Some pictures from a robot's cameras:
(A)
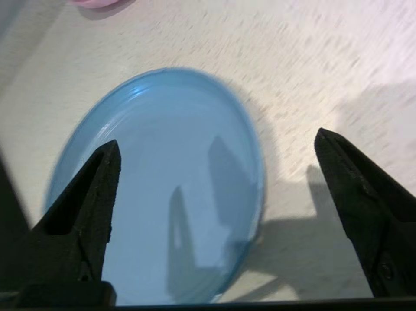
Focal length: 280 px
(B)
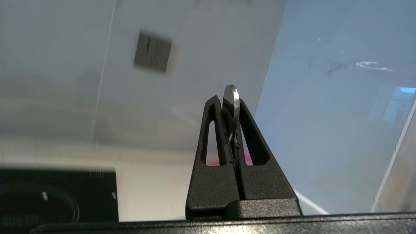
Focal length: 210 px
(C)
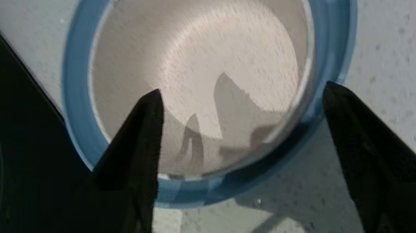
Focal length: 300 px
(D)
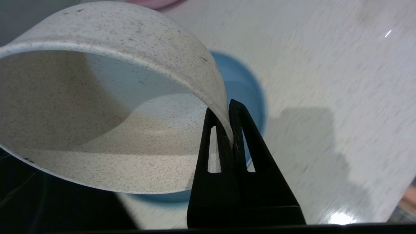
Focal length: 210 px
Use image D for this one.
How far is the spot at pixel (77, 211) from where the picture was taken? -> The estimated depth of the spot at pixel (77, 211) from the camera is 28.2 cm.
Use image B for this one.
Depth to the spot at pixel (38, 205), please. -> From the lens, the spot at pixel (38, 205) is about 35.0 cm away.
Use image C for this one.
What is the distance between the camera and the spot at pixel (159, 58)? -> Relative to the camera, the spot at pixel (159, 58) sits at a depth of 21.6 cm.
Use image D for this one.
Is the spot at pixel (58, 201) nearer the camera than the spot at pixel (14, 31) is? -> Yes
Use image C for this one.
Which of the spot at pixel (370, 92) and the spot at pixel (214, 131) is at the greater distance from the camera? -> When the spot at pixel (370, 92) and the spot at pixel (214, 131) are compared by camera distance, the farther is the spot at pixel (214, 131).
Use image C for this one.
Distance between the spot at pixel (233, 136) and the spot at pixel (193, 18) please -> From the spot at pixel (233, 136) to the spot at pixel (193, 18) it is 8.9 cm.
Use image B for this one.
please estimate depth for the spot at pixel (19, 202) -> The distance from the camera to the spot at pixel (19, 202) is 34.7 cm.
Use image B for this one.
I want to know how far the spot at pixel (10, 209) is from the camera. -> The spot at pixel (10, 209) is at a depth of 33.1 cm.
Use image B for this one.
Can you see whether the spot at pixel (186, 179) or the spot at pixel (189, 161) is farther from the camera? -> Of the spot at pixel (186, 179) and the spot at pixel (189, 161), the one sitting further away is the spot at pixel (189, 161).
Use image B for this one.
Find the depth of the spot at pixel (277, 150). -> Looking through the camera, the spot at pixel (277, 150) is about 72.0 cm away.
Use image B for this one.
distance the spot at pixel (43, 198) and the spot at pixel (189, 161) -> The spot at pixel (43, 198) and the spot at pixel (189, 161) sit about 40.1 cm from each other.
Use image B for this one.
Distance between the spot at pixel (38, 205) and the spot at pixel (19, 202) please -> The spot at pixel (38, 205) and the spot at pixel (19, 202) are 3.1 cm apart.
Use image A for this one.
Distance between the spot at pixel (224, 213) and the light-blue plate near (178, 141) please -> The light-blue plate near (178, 141) lies at a distance from the spot at pixel (224, 213) of about 7.9 cm.
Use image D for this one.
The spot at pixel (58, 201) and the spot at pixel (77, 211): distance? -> The spot at pixel (58, 201) and the spot at pixel (77, 211) sit about 4.2 cm from each other.
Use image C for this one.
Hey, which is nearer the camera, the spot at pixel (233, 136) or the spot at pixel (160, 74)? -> The nearer to the camera, of the spot at pixel (233, 136) and the spot at pixel (160, 74), is the spot at pixel (233, 136).
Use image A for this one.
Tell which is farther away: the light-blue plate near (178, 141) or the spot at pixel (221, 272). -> Comparing how far the light-blue plate near (178, 141) and the spot at pixel (221, 272) are from the camera, the farther is the light-blue plate near (178, 141).
